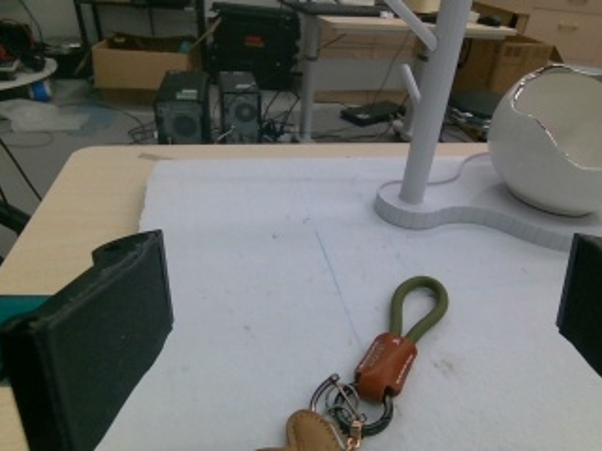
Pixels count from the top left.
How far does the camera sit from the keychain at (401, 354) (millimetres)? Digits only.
206
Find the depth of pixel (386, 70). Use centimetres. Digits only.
213.8
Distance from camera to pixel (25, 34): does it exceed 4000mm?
no
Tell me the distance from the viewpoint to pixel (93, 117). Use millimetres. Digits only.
2137
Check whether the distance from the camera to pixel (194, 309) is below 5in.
no
